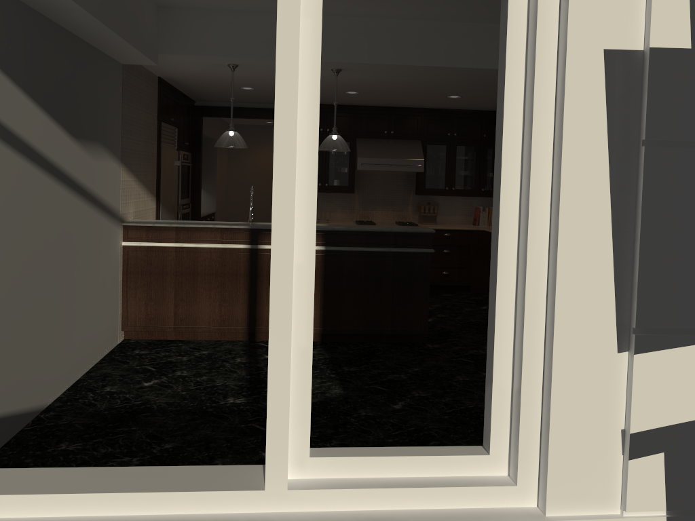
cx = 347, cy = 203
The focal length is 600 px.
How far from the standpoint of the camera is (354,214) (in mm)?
8873

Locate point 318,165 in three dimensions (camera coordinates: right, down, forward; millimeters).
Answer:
(-409, -550, 8503)

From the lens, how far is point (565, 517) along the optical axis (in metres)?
1.72

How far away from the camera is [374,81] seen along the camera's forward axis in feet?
21.1

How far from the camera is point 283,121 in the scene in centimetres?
166

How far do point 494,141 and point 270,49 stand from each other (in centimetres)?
437

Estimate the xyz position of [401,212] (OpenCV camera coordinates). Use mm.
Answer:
(803, 131, 8916)

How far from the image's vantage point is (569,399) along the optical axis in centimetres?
171

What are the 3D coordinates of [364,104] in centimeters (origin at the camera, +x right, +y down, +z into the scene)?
(23, -139, 835)

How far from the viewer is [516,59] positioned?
1773 millimetres

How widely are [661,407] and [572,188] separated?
2.24 ft

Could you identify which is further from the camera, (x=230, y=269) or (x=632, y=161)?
(x=230, y=269)

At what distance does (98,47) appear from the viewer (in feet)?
15.1

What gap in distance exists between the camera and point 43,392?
3.83 m

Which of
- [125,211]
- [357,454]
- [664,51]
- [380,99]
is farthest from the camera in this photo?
[380,99]

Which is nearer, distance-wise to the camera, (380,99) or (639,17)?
(639,17)

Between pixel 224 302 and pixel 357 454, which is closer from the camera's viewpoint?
pixel 357 454

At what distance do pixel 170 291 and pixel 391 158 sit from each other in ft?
12.7

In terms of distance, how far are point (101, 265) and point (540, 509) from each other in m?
4.05

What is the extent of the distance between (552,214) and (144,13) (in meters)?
4.11

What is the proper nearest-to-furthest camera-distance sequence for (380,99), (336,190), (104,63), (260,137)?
1. (104,63)
2. (380,99)
3. (336,190)
4. (260,137)

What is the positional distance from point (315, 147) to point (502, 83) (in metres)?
0.59

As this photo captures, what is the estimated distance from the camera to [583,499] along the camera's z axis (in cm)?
173
